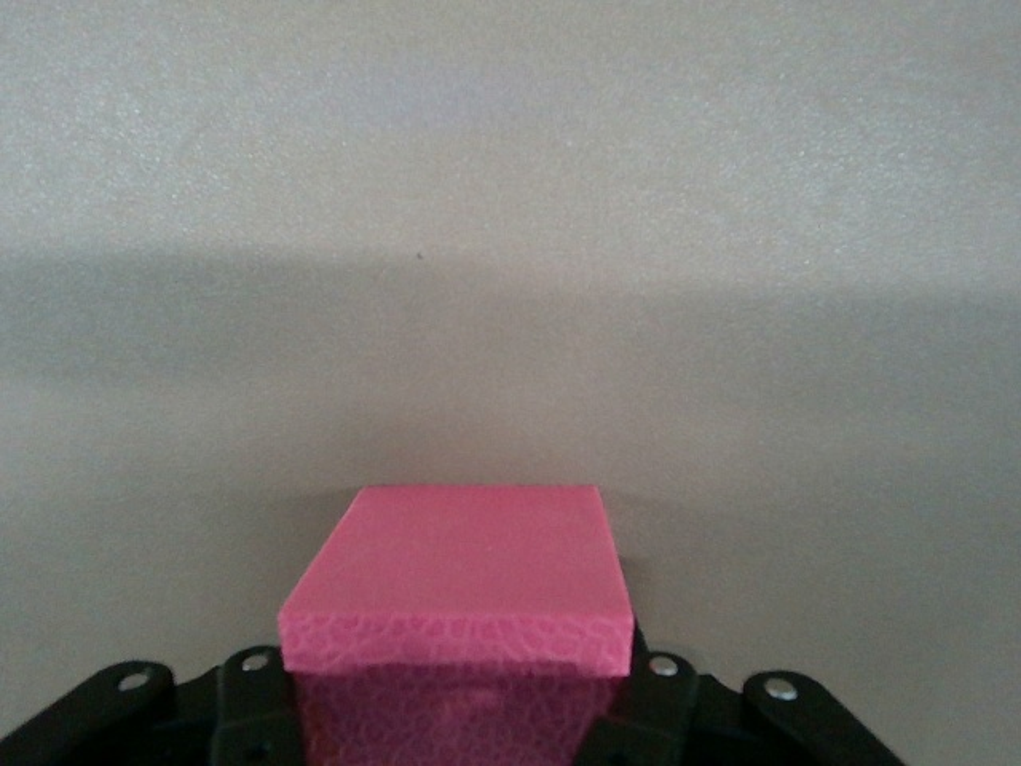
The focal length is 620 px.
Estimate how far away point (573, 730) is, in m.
0.112
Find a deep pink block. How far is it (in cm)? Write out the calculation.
Pixel: (458, 621)
Edge pixels: (279, 625), (632, 625)
Span in the image = 632 − 279 = 353 px
True span ≈ 6.2 cm
Distance from the camera = focal length × true span ÷ span in the image = 620 × 6.2 ÷ 353 = 10.9 cm
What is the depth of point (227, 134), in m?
0.138
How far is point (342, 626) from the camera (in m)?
0.109
